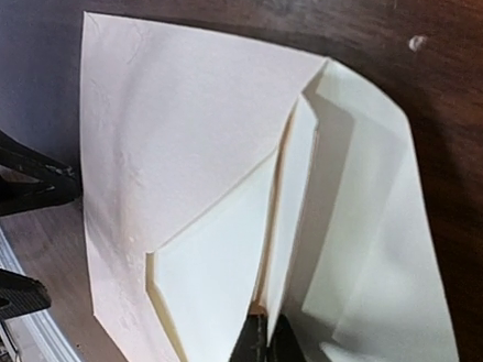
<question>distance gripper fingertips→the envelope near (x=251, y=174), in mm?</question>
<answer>45</answer>
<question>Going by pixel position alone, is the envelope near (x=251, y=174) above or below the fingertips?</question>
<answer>above</answer>
